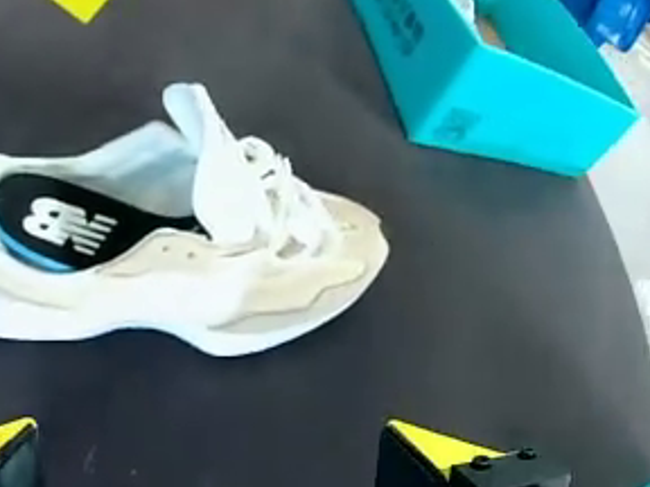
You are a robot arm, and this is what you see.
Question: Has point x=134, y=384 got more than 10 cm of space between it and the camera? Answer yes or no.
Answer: yes

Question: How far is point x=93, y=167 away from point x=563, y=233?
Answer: Roughly 50.9 cm.

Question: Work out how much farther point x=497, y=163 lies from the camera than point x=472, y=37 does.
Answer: by 14.9 cm

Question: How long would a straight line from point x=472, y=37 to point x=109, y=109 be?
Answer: The distance is about 33.5 cm.

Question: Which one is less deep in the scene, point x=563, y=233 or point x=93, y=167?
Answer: Point x=93, y=167 is closer to the camera.

